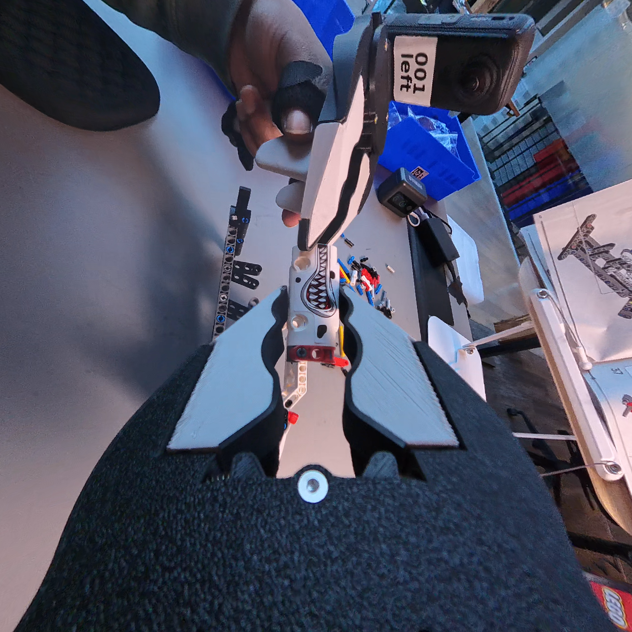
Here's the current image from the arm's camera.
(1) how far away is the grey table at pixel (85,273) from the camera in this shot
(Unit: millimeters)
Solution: ~202 mm
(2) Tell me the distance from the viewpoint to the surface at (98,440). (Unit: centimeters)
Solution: ~17.5 cm
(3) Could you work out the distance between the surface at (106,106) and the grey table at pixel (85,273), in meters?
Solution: ~0.162 m
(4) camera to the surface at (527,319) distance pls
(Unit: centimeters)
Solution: ~221.6 cm
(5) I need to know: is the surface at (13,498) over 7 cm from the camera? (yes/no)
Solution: yes
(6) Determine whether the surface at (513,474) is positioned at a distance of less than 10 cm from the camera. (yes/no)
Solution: yes
